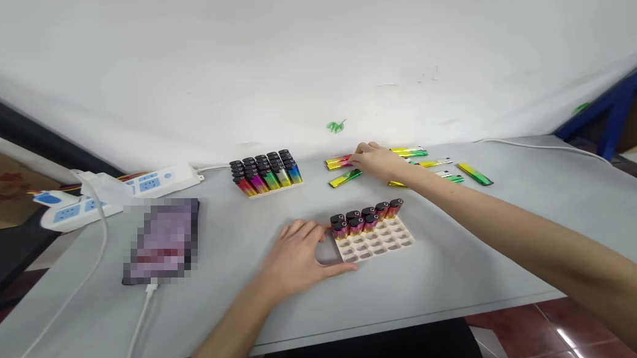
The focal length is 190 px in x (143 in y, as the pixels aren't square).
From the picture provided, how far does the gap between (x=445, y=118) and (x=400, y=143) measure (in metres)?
0.118

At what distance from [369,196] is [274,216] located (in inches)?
7.42

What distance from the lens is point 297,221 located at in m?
0.318

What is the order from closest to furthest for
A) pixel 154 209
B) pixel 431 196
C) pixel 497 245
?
1. pixel 497 245
2. pixel 431 196
3. pixel 154 209

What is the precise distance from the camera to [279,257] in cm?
27.3

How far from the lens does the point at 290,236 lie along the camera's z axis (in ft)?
0.977

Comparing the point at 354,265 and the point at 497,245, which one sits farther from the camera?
the point at 354,265

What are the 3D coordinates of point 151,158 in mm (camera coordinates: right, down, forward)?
(-390, -64, 497)

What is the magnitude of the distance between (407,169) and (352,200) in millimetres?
132

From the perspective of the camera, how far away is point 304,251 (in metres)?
0.271

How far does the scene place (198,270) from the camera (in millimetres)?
348

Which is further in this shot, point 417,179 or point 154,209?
point 154,209

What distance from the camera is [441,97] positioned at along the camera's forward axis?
355 mm

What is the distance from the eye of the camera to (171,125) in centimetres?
46.8

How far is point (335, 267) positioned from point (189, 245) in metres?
0.242

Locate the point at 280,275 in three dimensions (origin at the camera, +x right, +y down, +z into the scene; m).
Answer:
(-0.045, 0.157, 0.256)

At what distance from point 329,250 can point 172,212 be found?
30.5 cm

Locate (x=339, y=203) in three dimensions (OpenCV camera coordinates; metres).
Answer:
(0.042, 0.061, 0.376)

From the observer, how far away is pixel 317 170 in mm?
452

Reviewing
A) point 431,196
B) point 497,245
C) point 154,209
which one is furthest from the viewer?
point 154,209

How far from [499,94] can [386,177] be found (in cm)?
36.0

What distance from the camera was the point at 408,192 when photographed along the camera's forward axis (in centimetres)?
37.3
